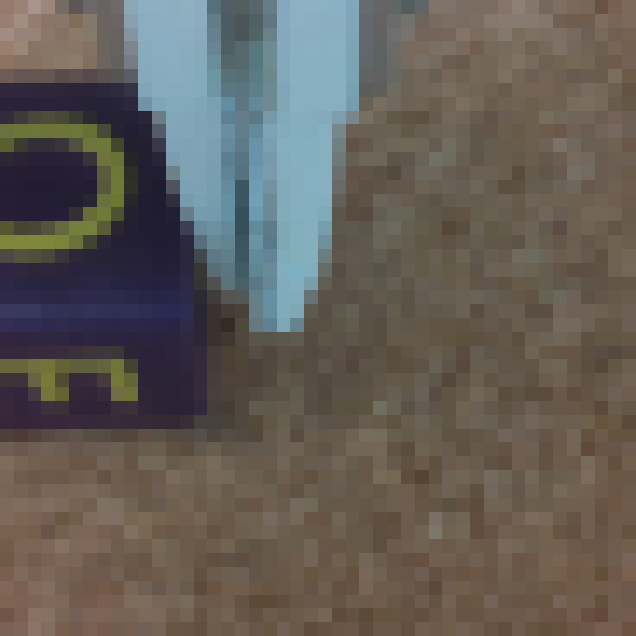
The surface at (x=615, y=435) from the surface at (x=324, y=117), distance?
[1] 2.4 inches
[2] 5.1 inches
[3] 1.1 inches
1
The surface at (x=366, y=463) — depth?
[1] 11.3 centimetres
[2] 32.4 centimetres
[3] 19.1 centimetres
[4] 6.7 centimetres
3
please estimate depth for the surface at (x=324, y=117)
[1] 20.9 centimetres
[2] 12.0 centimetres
1
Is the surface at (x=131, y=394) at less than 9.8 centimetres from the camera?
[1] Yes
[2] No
2
